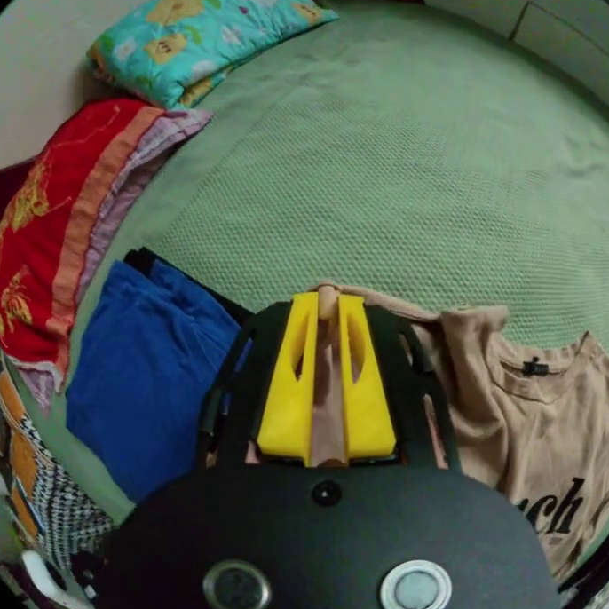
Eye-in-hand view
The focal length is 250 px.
Input: Camera-to-point column 239, row 306 range?
Options: 228 mm | 107 mm | 485 mm | 50 mm
Output: 228 mm
Input: Between point column 404, row 118 and point column 183, row 320, how far is it?
Options: 356 mm | 559 mm
Output: 356 mm
Input: Which is closer to the camera if you compare point column 361, row 180 and point column 247, row 138?
Options: point column 247, row 138 | point column 361, row 180
Output: point column 361, row 180
